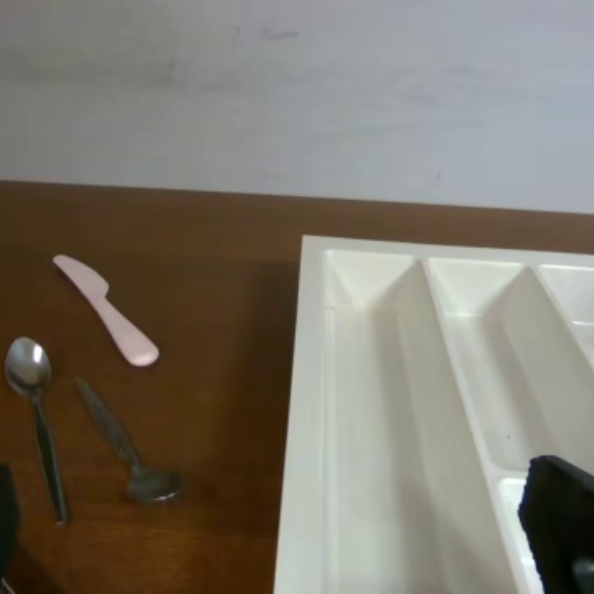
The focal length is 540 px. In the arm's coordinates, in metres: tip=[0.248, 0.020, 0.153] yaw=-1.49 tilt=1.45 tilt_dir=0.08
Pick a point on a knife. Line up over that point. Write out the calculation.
Knife: at (109, 311)
Spot straight below the gripper: below the picture
Gap right in the picture: about -0.123 m
Gap up in the picture: about 0.284 m
Picture right, in the arm's axes = (cos(yaw), sin(yaw)) = (cos(-1.49), sin(-1.49)) = (0.081, -0.997)
Picture up, in the arm's axes = (-sin(yaw), cos(yaw)) = (0.997, 0.081)
Move = gap right * picture right + gap up * picture up = -0.123 * (0.081, -0.997) + 0.284 * (0.997, 0.081) = (0.273, 0.146) m
Target = tip + move = (0.248, 0.020) + (0.273, 0.146) = (0.521, 0.166) m
Distance to move = sqrt(0.273^2 + 0.146^2) = 0.310 m
Already lined up (within 0.02 m)? 0.310 >= 0.02, so no
